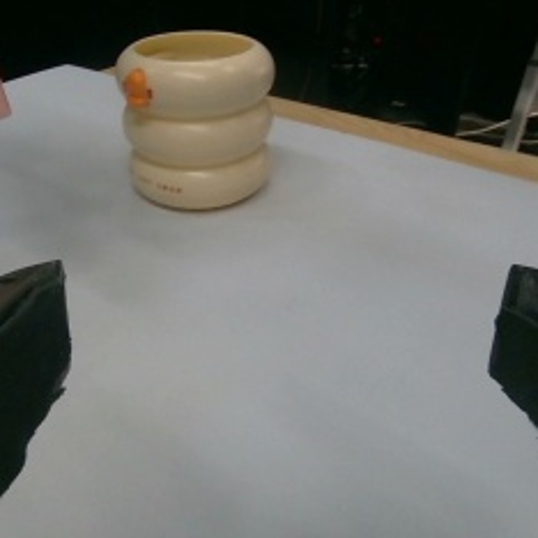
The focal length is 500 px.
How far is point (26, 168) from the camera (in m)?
0.407
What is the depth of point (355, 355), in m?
0.237
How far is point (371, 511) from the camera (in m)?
0.178
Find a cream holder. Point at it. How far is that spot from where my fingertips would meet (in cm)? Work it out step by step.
Where the fingertips would meet: pixel (268, 290), depth ≈ 11.2 cm
Cream holder: pixel (194, 74), depth ≈ 28.9 cm
Forward = object depth - fingertip depth = 28.9 - 11.2 = 17.7 cm
Right of the fingertips ≈ -2.9 cm
Down from the fingertips ≈ -11.5 cm
Straight-line distance = √(forward² + right² + down²) = √(17.7² + (-2.9)² + (-11.5)²) = 21.3 cm
